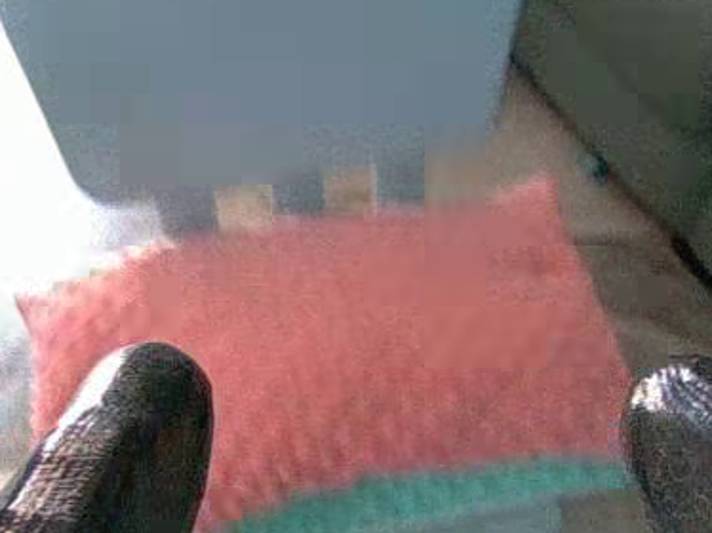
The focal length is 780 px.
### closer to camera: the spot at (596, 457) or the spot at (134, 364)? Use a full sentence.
Comparing how far the spot at (596, 457) and the spot at (134, 364) are from the camera, the nearer is the spot at (134, 364).

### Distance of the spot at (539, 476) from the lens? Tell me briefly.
The spot at (539, 476) sits 560 mm from the camera.

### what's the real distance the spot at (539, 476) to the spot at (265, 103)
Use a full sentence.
The segment joining the spot at (539, 476) and the spot at (265, 103) has a length of 343 mm.

